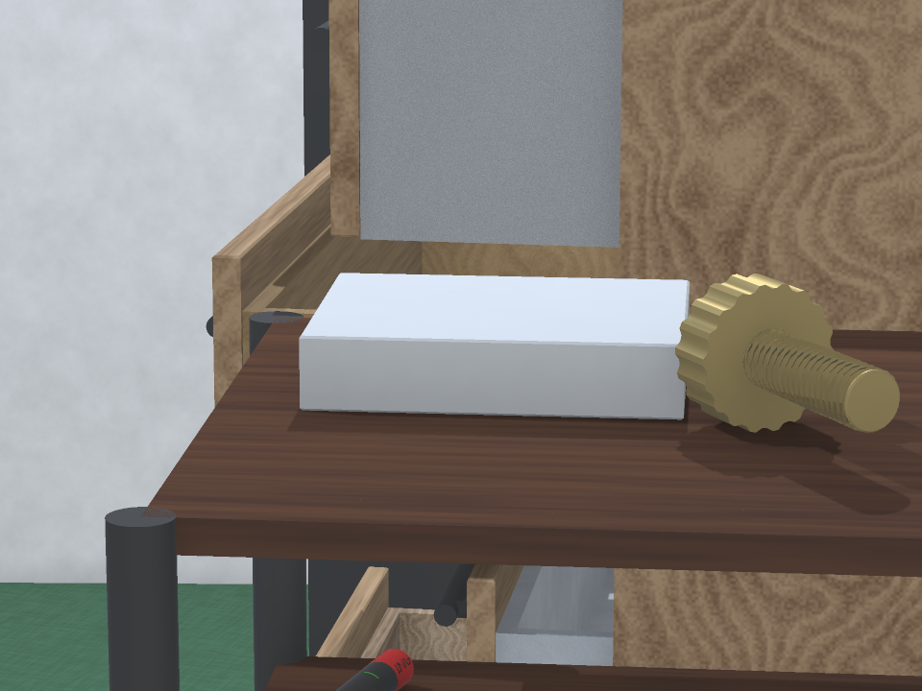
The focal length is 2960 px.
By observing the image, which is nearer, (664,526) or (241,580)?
(664,526)

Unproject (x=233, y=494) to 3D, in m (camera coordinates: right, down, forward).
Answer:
(-0.066, 0.044, 0.865)

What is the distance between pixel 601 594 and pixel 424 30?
0.508 metres

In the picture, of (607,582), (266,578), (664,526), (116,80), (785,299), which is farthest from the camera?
(116,80)

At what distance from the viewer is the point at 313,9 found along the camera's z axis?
1827mm

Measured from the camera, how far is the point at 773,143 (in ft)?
3.834

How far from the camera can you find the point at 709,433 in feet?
3.065

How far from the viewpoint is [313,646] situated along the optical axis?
1.924 metres

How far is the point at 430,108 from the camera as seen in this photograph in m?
1.198

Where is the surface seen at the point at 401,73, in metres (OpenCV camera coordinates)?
(-0.024, -0.110, 1.196)

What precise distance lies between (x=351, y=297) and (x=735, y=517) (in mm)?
214

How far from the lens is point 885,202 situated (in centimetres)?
116.8

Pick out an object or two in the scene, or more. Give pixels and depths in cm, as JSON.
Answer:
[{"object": "box", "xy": [496, 346], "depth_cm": 94.9}]

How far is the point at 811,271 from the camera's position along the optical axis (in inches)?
46.38

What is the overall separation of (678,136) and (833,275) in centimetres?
8.3

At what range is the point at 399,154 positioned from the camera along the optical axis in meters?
1.204

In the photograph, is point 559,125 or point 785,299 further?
point 559,125

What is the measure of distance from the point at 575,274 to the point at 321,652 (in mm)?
255
